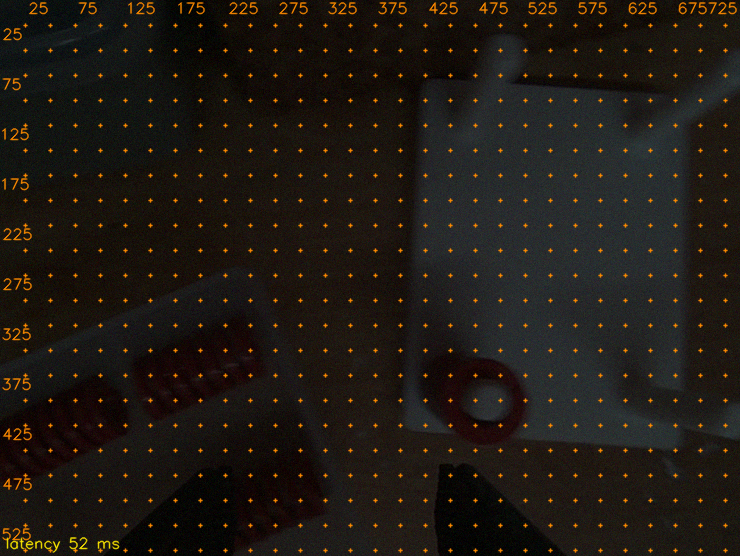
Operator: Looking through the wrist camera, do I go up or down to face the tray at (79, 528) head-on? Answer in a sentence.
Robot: To be aimed dead at the tray at (79, 528), I should move in my camera view down.
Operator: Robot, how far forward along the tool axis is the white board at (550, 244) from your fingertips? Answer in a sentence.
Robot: The approach-axis offset between the TCP and the white board at (550, 244) is 15.2 centimetres.
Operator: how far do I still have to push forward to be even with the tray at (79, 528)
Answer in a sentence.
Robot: The forward offset of the tray at (79, 528) from the gripper's fingertips along the gripper's axis is 9.9 centimetres.
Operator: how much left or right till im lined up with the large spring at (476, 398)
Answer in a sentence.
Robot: The left/right displacement of the large spring at (476, 398) relative to the tool tip is 4.6 centimetres to the right.
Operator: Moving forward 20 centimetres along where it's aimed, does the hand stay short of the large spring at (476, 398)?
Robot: nope
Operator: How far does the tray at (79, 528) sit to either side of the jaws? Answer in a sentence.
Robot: To be in line with the tray at (79, 528), the fingertips should slide 11.8 centimetres to the left.
